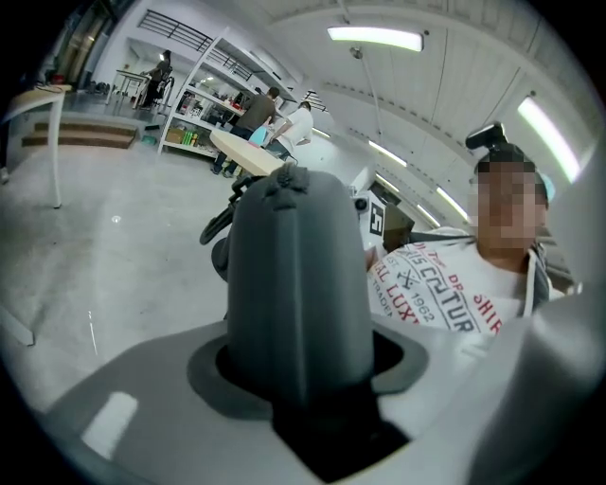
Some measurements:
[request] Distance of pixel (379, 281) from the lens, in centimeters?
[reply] 24.9 cm
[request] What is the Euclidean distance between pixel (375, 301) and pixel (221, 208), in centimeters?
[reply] 167.0 cm
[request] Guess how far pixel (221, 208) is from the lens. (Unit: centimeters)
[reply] 142.2 cm
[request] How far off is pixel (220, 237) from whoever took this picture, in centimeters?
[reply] 114.9 cm
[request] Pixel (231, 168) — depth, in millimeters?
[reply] 2082 mm
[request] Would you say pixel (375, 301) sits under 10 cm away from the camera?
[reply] No
